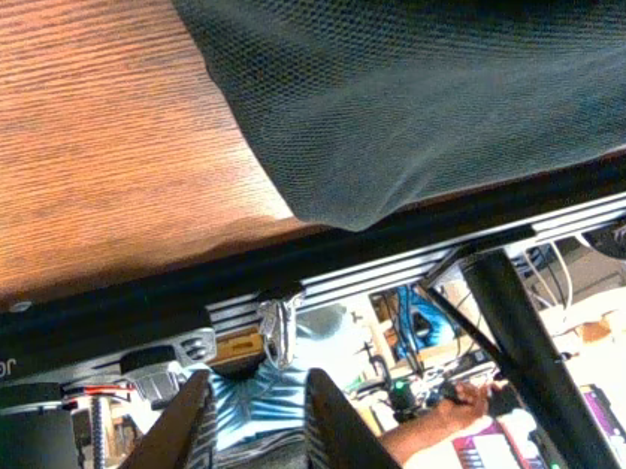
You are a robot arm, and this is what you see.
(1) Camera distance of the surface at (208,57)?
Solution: Around 94 millimetres.
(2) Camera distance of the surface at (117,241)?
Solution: Around 163 millimetres.
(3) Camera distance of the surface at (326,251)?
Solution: Around 215 millimetres.
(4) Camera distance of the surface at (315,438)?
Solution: Around 74 millimetres.
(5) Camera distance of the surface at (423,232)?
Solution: Around 227 millimetres.
